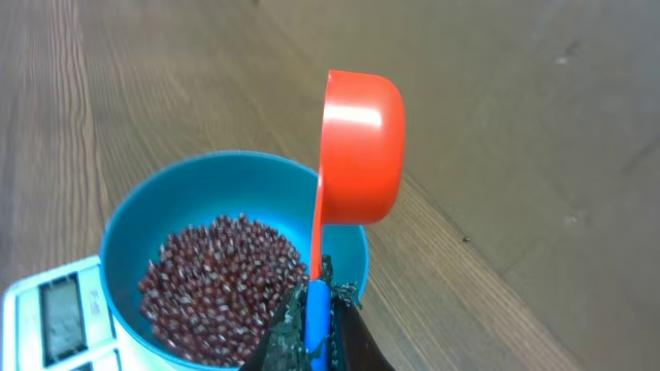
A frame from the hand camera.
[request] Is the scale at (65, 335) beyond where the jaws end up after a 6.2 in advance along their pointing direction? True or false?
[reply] false
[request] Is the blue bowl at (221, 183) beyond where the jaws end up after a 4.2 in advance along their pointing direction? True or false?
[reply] true
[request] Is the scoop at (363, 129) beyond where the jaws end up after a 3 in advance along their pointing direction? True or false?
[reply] false
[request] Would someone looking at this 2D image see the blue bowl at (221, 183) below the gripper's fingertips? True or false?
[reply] false
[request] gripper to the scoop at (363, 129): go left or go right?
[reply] right
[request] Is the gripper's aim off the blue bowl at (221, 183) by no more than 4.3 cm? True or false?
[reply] false
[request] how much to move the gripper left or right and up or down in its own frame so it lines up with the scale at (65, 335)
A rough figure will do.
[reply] left: 0.18 m and down: 0.12 m
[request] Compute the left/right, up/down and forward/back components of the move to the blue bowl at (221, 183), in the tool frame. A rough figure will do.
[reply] left: 0.09 m, down: 0.05 m and forward: 0.19 m
